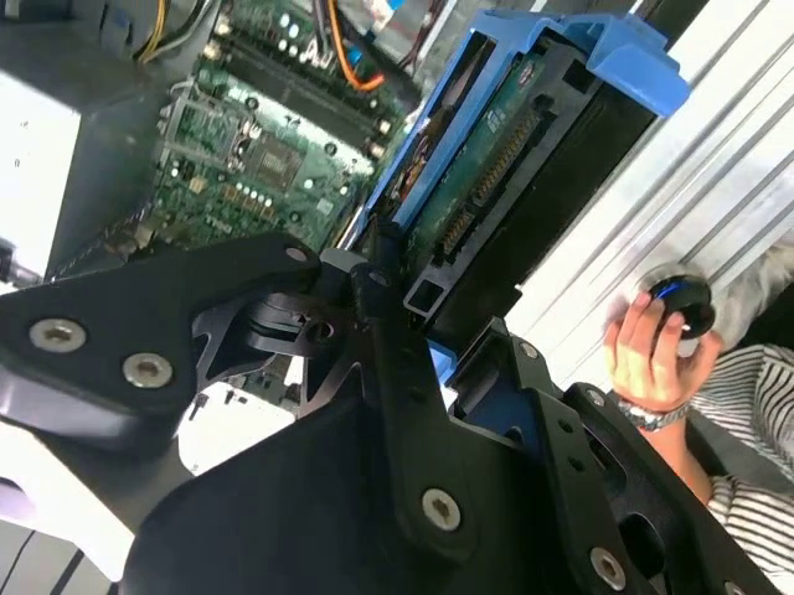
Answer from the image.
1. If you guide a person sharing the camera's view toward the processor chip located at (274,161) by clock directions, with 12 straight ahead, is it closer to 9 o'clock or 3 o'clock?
9 o'clock.
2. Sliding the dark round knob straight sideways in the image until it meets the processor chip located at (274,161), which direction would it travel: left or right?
Left.
